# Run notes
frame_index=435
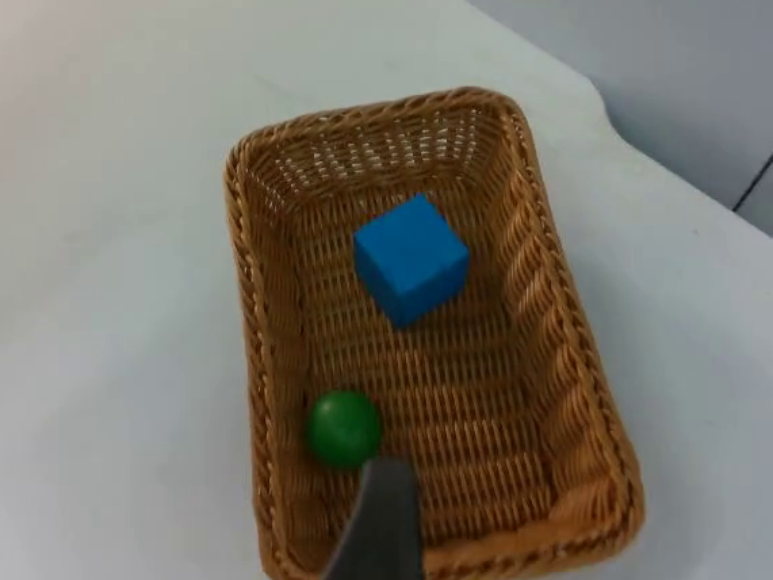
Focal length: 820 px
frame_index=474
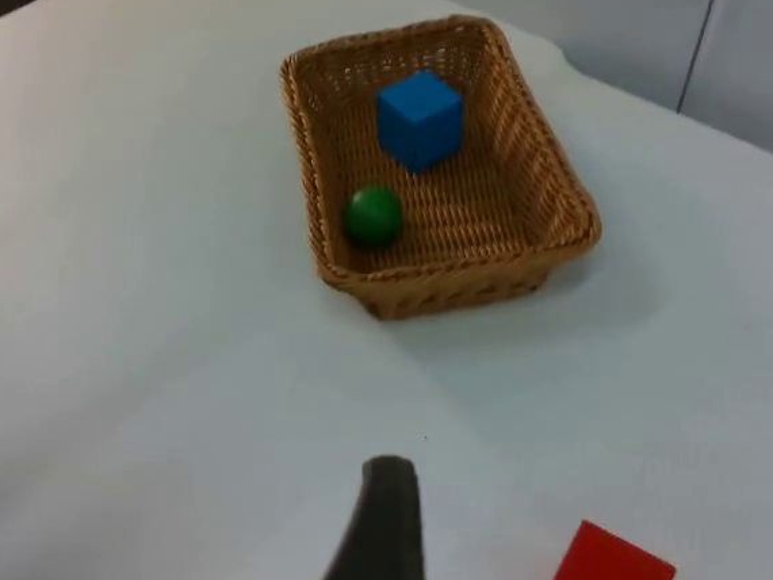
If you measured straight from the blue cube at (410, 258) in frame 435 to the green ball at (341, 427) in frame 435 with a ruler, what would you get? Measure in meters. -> 0.105 metres.
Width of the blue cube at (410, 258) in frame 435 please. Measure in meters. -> 0.060 metres.
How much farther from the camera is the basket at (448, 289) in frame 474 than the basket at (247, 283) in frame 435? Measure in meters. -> 0.079 metres.
